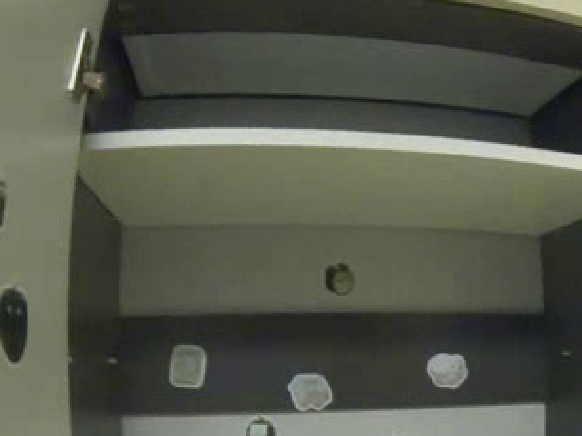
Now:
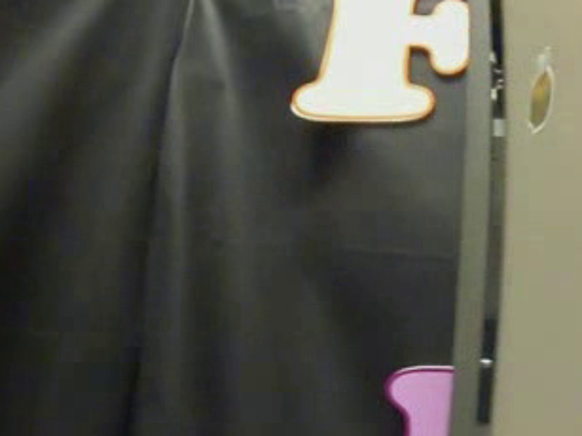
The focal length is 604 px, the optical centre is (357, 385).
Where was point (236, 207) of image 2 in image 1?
out of view
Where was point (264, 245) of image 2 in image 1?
out of view
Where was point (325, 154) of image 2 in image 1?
out of view
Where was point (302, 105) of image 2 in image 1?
out of view
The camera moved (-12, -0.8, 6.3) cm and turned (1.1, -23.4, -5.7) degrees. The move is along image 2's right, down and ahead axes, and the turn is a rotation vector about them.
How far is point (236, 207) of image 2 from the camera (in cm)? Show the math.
In image 1: out of view, so can't triangulate
Estimated depth: about 71.8 cm
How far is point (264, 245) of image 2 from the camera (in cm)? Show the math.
In image 1: out of view, so can't triangulate
Estimated depth: about 72.7 cm
